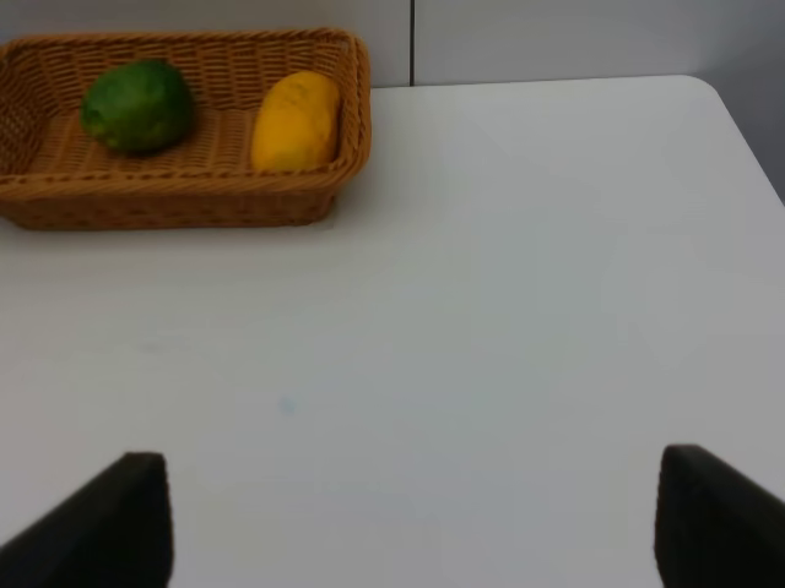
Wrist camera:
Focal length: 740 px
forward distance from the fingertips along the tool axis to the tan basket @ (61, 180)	377 mm.
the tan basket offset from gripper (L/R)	217 mm to the left.
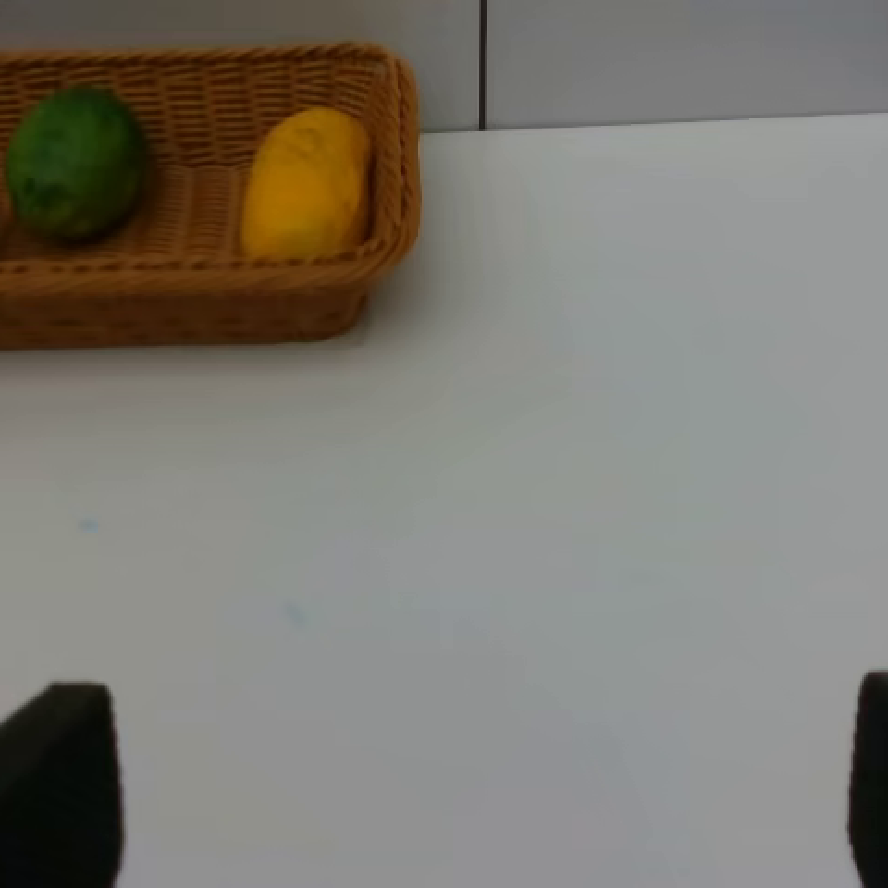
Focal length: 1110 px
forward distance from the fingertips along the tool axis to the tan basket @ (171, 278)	365 mm.
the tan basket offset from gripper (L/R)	122 mm to the left.
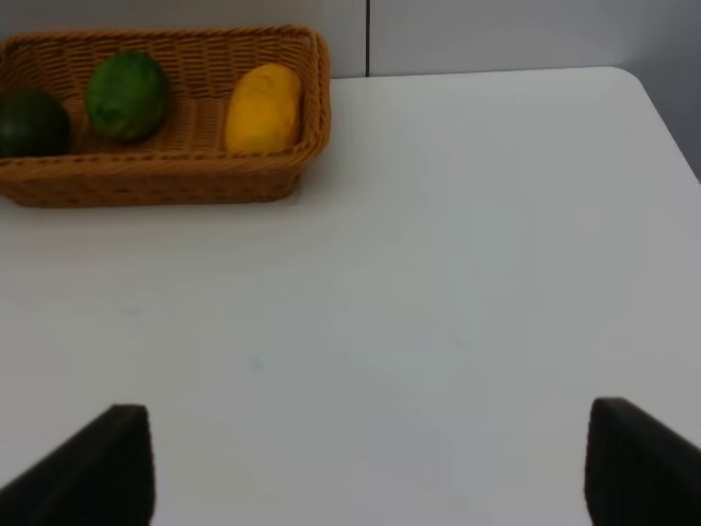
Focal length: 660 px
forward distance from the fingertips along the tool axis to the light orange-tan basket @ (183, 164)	365 mm.
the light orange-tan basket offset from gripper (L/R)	122 mm to the left.
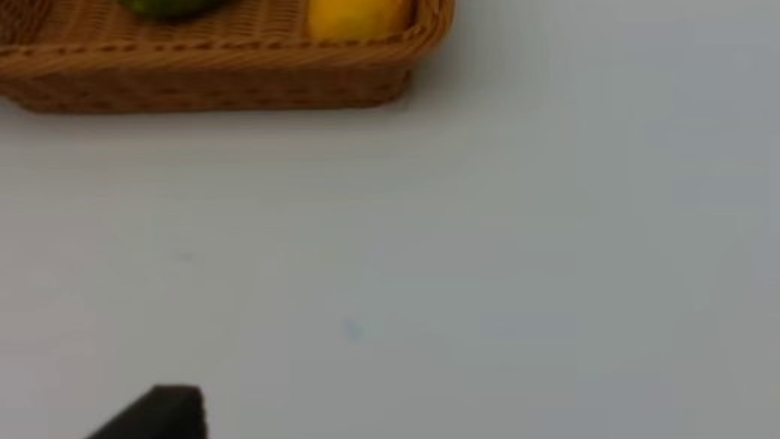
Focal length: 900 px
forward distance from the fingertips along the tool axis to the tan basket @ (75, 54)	370 mm.
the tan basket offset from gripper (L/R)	214 mm to the left.
